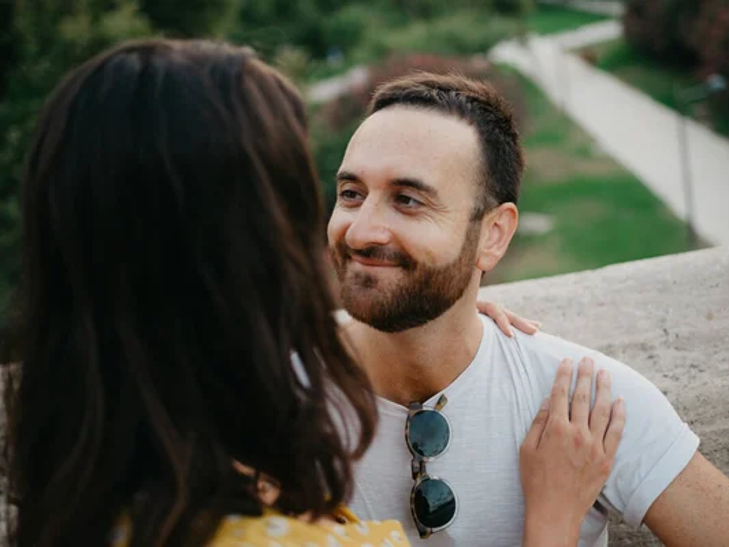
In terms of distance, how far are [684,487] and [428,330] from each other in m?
0.69

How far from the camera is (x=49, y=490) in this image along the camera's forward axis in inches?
50.5

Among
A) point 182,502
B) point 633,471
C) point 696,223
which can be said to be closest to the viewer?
point 182,502

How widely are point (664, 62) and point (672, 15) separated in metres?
2.25

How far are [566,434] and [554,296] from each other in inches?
35.4

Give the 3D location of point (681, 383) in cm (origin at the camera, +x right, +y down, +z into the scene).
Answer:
(88, 30, 240)

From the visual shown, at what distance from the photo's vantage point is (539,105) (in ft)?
94.8

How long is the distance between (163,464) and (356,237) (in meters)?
1.00

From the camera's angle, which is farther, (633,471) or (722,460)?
(722,460)

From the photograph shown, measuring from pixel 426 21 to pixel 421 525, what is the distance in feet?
109

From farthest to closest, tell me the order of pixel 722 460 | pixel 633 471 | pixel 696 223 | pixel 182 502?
pixel 696 223
pixel 722 460
pixel 633 471
pixel 182 502

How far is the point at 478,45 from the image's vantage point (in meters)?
30.1

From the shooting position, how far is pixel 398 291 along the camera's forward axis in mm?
2138

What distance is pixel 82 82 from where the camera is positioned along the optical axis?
125 centimetres

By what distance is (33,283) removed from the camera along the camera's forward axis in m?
1.31

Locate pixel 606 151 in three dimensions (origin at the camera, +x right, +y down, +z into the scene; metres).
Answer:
(6.80, -3.44, 24.30)

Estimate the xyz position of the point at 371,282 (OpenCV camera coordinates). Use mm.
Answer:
(17, 22, 2129)

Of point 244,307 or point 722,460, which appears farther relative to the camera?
point 722,460

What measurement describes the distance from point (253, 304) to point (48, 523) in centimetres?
45

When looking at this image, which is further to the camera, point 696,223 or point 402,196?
point 696,223

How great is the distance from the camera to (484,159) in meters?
2.33

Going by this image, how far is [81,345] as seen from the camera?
1273 millimetres

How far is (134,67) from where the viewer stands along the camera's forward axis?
4.09ft
